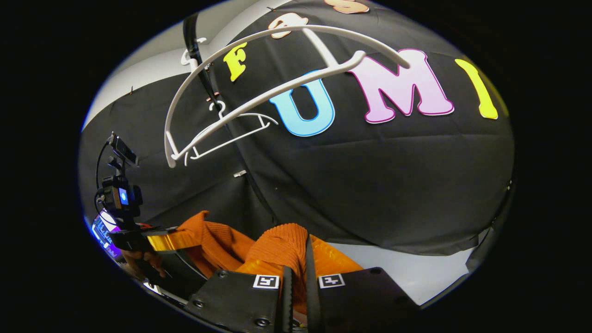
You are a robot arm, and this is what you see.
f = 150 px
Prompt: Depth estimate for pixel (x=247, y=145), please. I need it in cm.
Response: Pixel (x=247, y=145) sits about 93.8 centimetres away.

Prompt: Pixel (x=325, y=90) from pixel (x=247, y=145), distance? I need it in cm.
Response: About 65.8 centimetres.

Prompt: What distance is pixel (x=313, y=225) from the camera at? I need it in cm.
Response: Maybe 104.7 centimetres.

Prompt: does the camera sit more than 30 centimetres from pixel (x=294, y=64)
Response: yes

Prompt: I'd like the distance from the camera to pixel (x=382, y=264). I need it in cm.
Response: 65.6 centimetres, roughly.

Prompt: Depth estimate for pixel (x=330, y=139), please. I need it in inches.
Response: Approximately 23.1 inches.

